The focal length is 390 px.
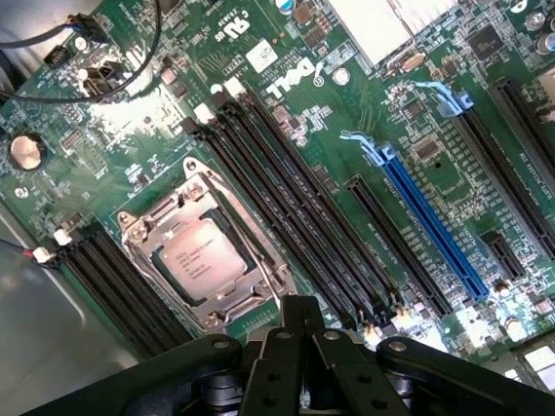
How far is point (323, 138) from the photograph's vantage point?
20.3cm

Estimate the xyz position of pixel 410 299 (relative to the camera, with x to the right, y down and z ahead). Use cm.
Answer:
(7.5, 5.2, 21.9)

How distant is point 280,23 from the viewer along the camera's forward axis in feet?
0.627

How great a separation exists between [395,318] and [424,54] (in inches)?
5.40

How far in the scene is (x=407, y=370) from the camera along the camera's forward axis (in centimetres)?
9.7

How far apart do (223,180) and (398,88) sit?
10.4cm

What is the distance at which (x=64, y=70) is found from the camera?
0.214 meters

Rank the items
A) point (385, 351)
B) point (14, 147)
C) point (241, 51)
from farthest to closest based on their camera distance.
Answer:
1. point (14, 147)
2. point (241, 51)
3. point (385, 351)

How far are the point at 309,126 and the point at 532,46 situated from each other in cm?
11.0

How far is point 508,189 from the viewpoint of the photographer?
18.8 cm

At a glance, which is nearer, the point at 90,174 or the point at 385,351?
the point at 385,351

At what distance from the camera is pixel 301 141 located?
0.674 feet

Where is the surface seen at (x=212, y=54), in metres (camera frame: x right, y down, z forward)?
(-0.034, -0.081, 0.200)

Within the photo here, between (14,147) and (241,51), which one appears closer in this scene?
(241,51)

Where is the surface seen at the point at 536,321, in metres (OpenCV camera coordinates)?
(0.143, 0.063, 0.214)

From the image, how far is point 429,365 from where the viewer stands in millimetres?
95

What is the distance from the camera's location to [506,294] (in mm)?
208

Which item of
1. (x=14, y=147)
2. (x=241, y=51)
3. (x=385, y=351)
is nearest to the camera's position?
(x=385, y=351)

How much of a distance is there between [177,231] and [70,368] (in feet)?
0.337

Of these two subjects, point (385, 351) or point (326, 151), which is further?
point (326, 151)

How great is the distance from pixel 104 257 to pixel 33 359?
0.216 feet

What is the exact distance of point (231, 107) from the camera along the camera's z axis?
0.192m

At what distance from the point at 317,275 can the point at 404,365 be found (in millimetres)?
124
